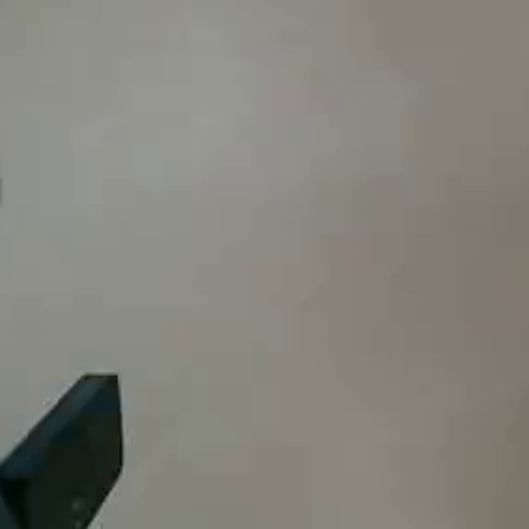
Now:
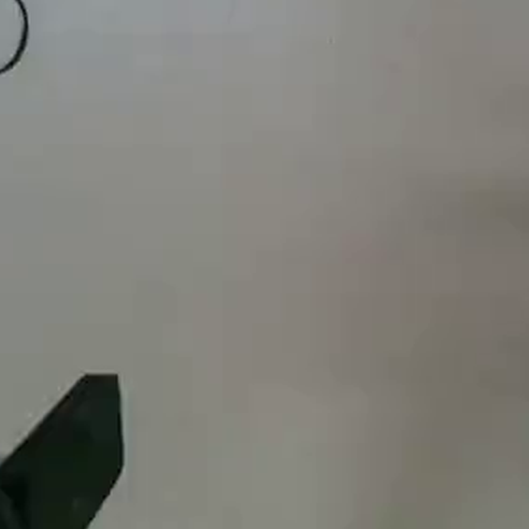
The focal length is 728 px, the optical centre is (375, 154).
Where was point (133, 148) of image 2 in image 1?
[120, 253]
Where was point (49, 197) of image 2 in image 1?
[62, 324]
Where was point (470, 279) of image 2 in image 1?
[478, 269]
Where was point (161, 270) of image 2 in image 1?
[184, 360]
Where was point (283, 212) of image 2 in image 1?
[275, 265]
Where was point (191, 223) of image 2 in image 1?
[195, 305]
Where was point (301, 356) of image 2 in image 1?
[344, 401]
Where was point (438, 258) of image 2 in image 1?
[439, 260]
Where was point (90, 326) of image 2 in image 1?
[139, 436]
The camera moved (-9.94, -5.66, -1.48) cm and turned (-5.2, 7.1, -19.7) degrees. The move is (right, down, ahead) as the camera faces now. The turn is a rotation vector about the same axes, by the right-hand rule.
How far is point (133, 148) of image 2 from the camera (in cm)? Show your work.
In image 1: (120, 253)
Lens distortion: small
Without the rotation = (120, 253) rotated by (5.2, -7.1, 19.7) degrees = (8, 79)
Shift in x = 8 - 133 = -125 px
Pixels from centre = 8 - 375 = -367 px
Depth = (focal length * move right - pixels from centre * move ahead) / shift = (728 * (-9.94) - (-367) * (-1.48)) / (-125) = (-7236.32 - 543.16) / (-125) = -7779.48 / (-125) = 62.2 cm
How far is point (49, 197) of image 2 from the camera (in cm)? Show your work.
In image 1: (62, 324)
Lens distortion: small
Without the rotation = (62, 324) rotated by (5.2, -7.1, 19.7) degrees = (-77, 129)
Shift in x = -77 - 49 = -126 px
Pixels from centre = -77 - 375 = -452 px
Depth = (focal length * move right - pixels from centre * move ahead) / shift = (728 * (-9.94) - (-452) * (-1.48)) / (-126) = (-7236.32 - 668.96) / (-126) = -7905.28 / (-126) = 62.7 cm
